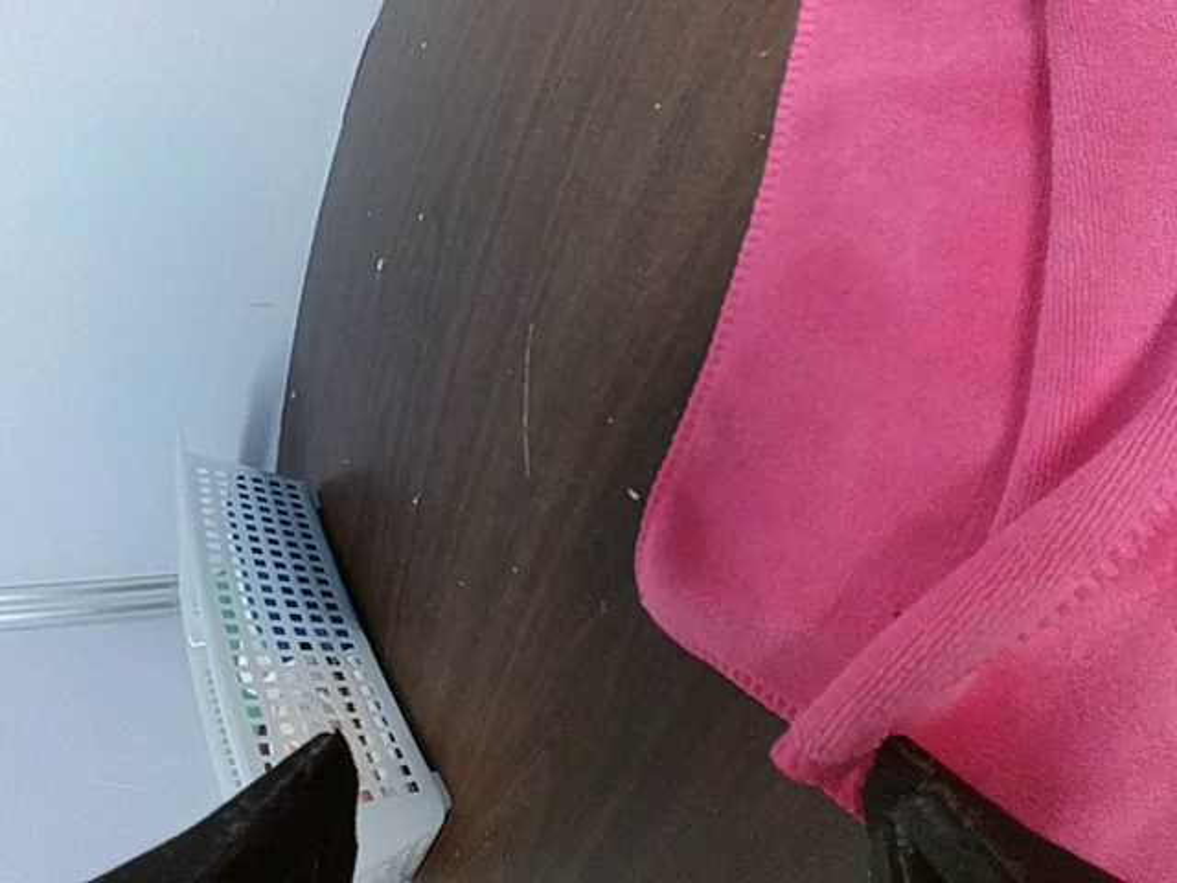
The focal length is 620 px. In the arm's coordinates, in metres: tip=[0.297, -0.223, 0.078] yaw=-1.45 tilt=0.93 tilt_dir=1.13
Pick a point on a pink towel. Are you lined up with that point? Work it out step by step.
Pink towel: pixel (909, 534)
Going straight down, the gripper lands at: (809, 688)
Offset right in the picture ≈ 0.023 m
Offset up in the picture ≈ 0.038 m
Picture right, in the arm's axes = (cos(yaw), sin(yaw)) = (cos(-1.45), sin(-1.45)) = (0.121, -0.993)
Picture up, in the arm's axes = (-sin(yaw), cos(yaw)) = (0.993, 0.121)
Move = offset right × picture right + offset up × picture up = 0.023 × (0.121, -0.993) + 0.038 × (0.993, 0.121) = (0.041, -0.018) m
Goal = tip + move = (0.297, -0.223) + (0.041, -0.018) = (0.338, -0.241) m
Length of the move = √(0.041² + (-0.018)²) = 0.045 m
Lined up (within 0.02 m)? 0.045 ≥ 0.02, so no
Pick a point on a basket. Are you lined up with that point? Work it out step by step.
Basket: pixel (280, 653)
Going straight down, the gripper lands at: (809, 688)
Offset right in the picture ≈ -0.263 m
Offset up in the picture ≈ -0.049 m (measured parallel to the ground, though from here the point appears above the landing spot)
Picture right, in the arm's axes = (cos(yaw), sin(yaw)) = (cos(-1.45), sin(-1.45)) = (0.121, -0.993)
Picture up, in the arm's axes = (-sin(yaw), cos(yaw)) = (0.993, 0.121)
Move = offset right × picture right + offset up × picture up = -0.263 × (0.121, -0.993) + (-0.049) × (0.993, 0.121) = (-0.080, 0.255) m
Goal = tip + move = (0.297, -0.223) + (-0.080, 0.255) = (0.217, 0.032) m
Length of the move = √((-0.080)² + 0.255²) = 0.267 m
Lined up (within 0.02 m)? 0.267 ≥ 0.02, so no
